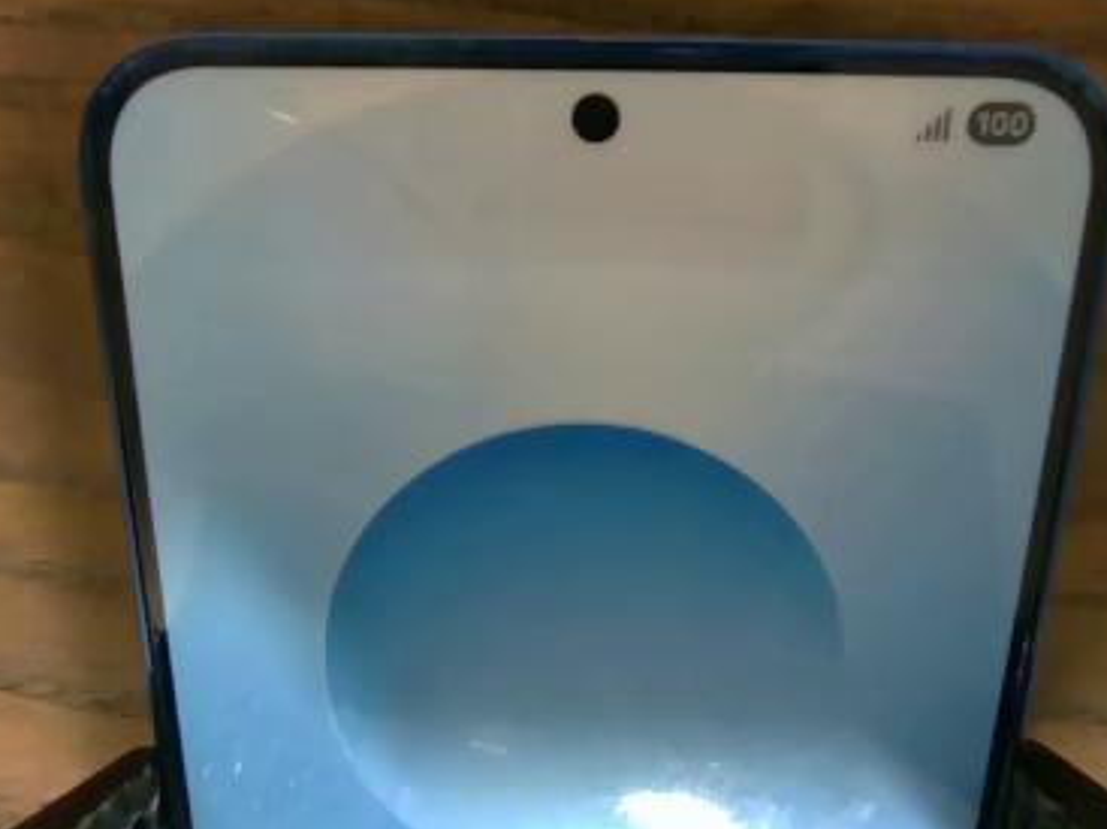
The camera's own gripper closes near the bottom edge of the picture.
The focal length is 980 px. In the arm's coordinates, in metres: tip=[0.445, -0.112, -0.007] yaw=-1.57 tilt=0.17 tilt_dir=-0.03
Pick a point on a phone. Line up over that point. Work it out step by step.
Phone: at (586, 462)
Spot straight below the gripper: (552, 809)
Gap right in the picture ~ 0.002 m
Gap up in the picture ~ 0.038 m
Picture right, in the arm's axes = (cos(yaw), sin(yaw)) = (cos(-1.57), sin(-1.57)) = (0.001, -1.000)
Picture up, in the arm's axes = (-sin(yaw), cos(yaw)) = (1.000, 0.001)
Move = gap right * picture right + gap up * picture up = 0.002 * (0.001, -1.000) + 0.038 * (1.000, 0.001) = (0.038, -0.002) m
Goal = tip + move = (0.445, -0.112) + (0.038, -0.002) = (0.483, -0.114) m
Distance to move = sqrt(0.038**2 + (-0.002)**2) = 0.038 m
Lined up to begin with (within 0.02 m)? 0.038 >= 0.02, so no
